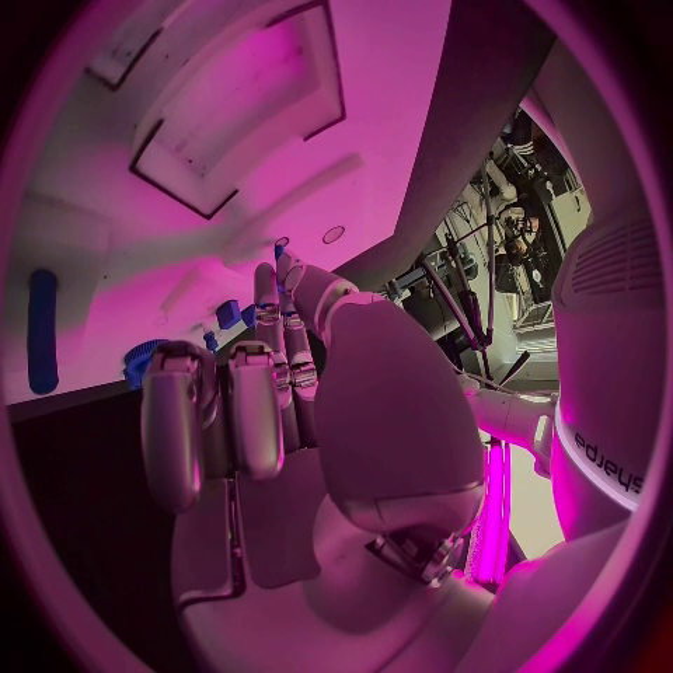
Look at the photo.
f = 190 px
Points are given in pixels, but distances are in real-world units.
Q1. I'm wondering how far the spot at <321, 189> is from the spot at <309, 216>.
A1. 2.2 centimeters.

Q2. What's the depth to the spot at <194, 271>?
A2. 11.2 centimeters.

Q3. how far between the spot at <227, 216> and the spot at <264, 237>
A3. 3.3 centimeters.

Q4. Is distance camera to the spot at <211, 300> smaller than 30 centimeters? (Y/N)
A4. Y.

